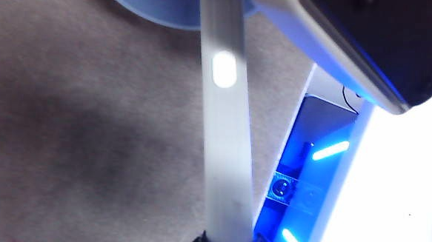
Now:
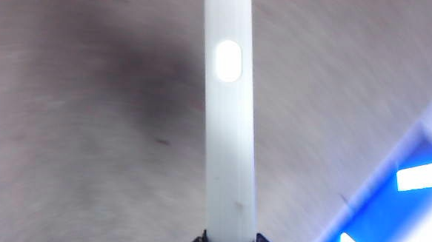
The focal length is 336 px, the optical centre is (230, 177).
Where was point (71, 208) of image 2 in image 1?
out of view
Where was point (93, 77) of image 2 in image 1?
out of view
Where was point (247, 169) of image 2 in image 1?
moved
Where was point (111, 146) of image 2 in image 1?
out of view
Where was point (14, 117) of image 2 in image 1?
out of view
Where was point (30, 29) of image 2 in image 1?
out of view
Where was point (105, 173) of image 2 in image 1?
out of view
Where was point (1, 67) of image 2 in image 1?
out of view
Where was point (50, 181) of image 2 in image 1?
out of view
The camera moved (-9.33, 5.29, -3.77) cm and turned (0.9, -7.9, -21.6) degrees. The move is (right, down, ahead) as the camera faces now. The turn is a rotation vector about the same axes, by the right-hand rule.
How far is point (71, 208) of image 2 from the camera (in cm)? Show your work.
Same point in image 1: out of view, so can't triangulate
Estimated depth ≈ 28.7 cm
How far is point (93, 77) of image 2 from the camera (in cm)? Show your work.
Same point in image 1: out of view, so can't triangulate
Estimated depth ≈ 28.4 cm
